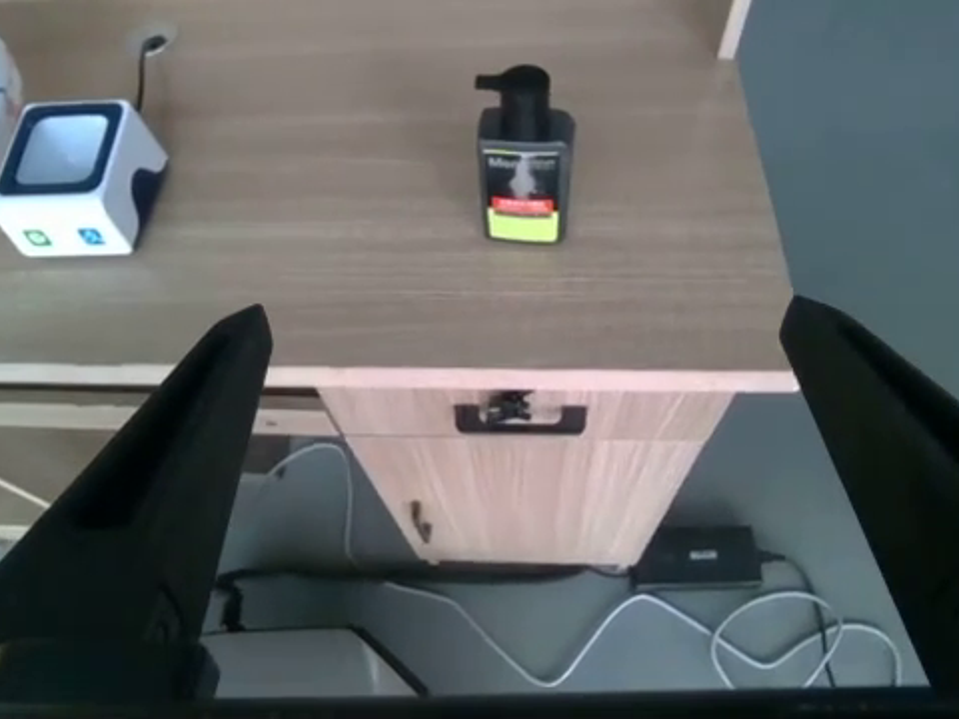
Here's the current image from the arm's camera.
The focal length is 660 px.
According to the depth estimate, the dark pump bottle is 41.3 cm from the camera.
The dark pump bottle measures 6.0 cm across.
